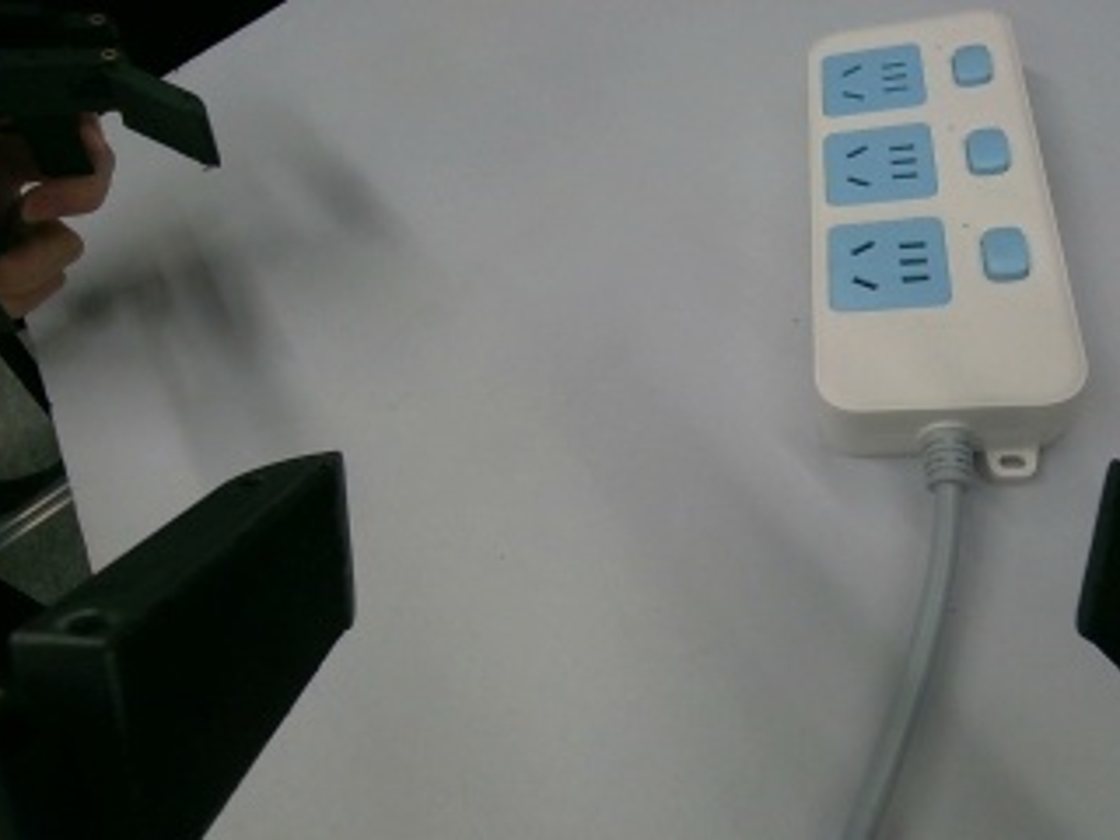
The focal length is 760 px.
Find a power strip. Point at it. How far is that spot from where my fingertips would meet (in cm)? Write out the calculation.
Where the fingertips would meet: at (695, 464), depth ~ 11.2 cm
Power strip: at (943, 306), depth ~ 21.4 cm
Ahead = object depth - fingertip depth = 21.4 - 11.2 = 10.2 cm
Right of the fingertips ~ 7.8 cm
Down from the fingertips ~ -3.8 cm
Distance = sqrt(ahead**2 + right**2 + down**2) = sqrt(10.2**2 + 7.8**2 + (-3.8)**2) = 13.4 cm
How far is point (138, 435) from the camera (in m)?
0.32
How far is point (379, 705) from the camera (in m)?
0.23
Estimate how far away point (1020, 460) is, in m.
0.21
